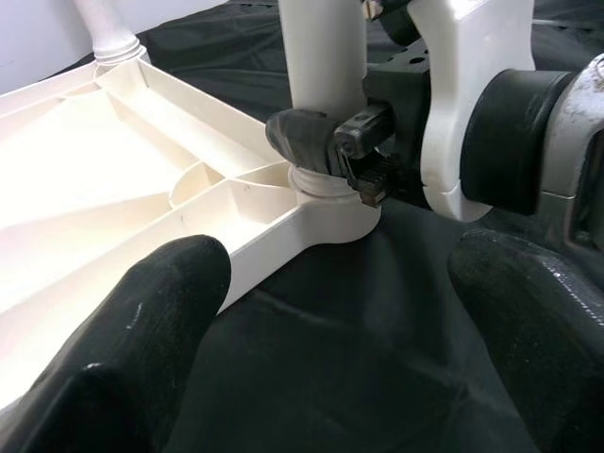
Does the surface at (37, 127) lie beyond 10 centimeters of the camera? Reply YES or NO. YES
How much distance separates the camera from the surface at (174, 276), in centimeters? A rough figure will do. 7 centimeters
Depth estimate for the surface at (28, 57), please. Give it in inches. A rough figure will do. 15 inches
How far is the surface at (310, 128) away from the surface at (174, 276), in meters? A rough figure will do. 0.09 meters
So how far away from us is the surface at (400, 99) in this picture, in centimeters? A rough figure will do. 12 centimeters
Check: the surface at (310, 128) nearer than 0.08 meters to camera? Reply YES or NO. NO
